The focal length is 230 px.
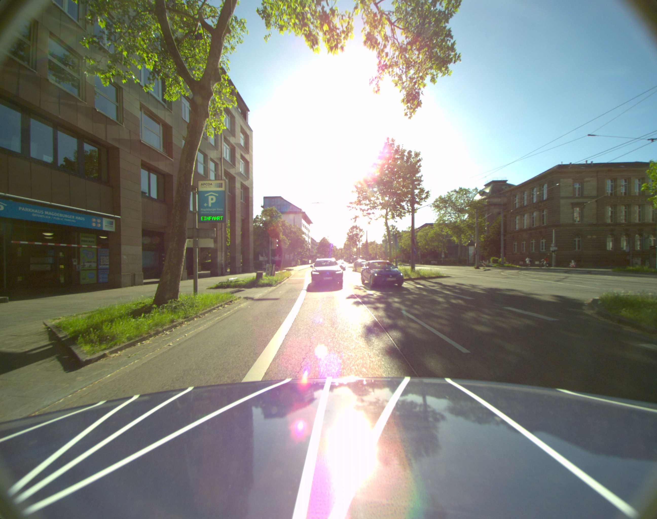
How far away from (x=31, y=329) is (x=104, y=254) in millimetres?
11023

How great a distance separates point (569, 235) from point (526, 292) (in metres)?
43.7

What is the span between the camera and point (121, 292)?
11.2 metres

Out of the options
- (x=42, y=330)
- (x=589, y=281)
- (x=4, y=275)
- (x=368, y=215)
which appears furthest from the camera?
(x=368, y=215)

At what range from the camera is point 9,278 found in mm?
11009

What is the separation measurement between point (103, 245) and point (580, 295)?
2394 centimetres

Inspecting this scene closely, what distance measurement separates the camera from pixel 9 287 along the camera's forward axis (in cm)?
1102

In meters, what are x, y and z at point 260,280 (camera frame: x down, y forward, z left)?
(1.14, 14.42, 4.35)

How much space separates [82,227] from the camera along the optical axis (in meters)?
10.5

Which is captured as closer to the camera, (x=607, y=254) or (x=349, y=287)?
(x=349, y=287)

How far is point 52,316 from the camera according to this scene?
6600mm

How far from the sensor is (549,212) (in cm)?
4036

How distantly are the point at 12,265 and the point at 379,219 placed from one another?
2409 centimetres

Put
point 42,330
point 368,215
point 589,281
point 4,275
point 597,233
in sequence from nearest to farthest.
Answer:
1. point 42,330
2. point 4,275
3. point 589,281
4. point 368,215
5. point 597,233

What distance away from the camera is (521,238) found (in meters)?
46.7

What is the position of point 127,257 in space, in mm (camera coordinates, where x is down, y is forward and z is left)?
(-265, 12305, 10804)

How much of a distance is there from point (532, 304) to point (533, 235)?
48.4 metres

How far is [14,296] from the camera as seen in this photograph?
32.6 ft

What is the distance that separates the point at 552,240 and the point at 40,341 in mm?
56683

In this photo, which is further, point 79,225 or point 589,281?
point 589,281

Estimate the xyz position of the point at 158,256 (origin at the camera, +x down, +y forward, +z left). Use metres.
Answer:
(-0.48, 18.18, 13.49)

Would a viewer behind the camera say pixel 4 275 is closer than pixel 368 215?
Yes

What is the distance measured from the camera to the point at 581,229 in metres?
39.0
